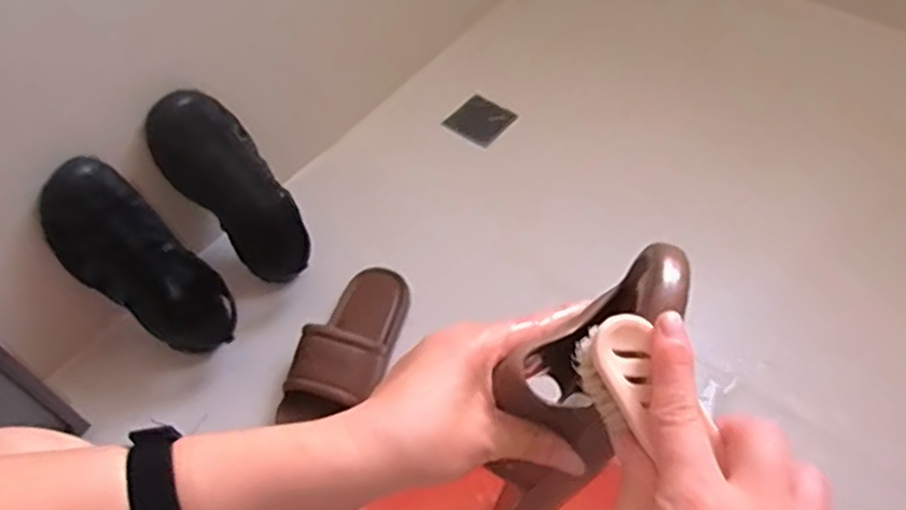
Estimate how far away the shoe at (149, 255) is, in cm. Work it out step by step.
Opposite edges: (53, 172), (222, 346)
Real size across the view ≈ 30.2 cm
Size in the image = √((222 - 53)² + (346 - 172)²) = 243 px
Focal length ≈ 690 px
Depth = focal length × real size / size in the image = 690 × 30.2 / 243 = 85.8 cm
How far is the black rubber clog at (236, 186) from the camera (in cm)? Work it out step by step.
Opposite edges: (157, 102), (307, 266)
Real size across the view ≈ 29.5 cm
Size in the image = √((307 - 157)² + (266 - 102)²) = 222 px
Depth = focal length × real size / size in the image = 690 × 29.5 / 222 = 91.7 cm
